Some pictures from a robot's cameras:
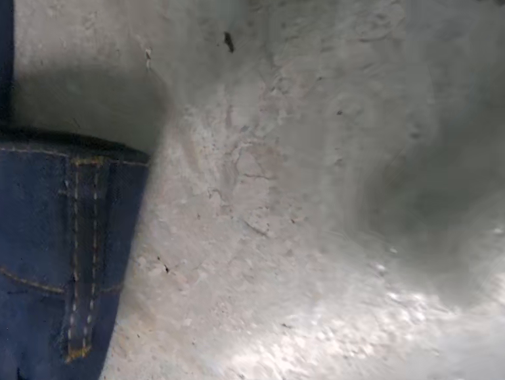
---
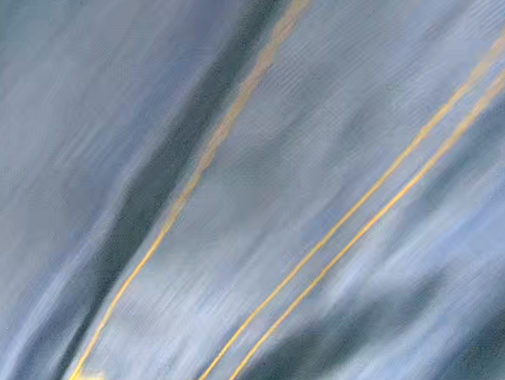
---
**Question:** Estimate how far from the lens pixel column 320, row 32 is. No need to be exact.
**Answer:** 101 mm

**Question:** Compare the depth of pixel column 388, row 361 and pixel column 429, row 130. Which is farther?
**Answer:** Pixel column 388, row 361

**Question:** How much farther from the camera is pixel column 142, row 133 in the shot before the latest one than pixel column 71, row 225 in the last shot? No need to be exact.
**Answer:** 33 mm

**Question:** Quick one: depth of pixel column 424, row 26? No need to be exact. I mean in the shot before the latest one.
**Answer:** 117 mm

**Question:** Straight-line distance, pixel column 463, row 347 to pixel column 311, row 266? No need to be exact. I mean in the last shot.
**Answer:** 47 mm

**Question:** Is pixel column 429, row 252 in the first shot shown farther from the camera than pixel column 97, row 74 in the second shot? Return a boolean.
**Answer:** True

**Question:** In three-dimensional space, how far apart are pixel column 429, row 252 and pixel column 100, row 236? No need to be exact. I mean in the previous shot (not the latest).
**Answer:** 90 mm

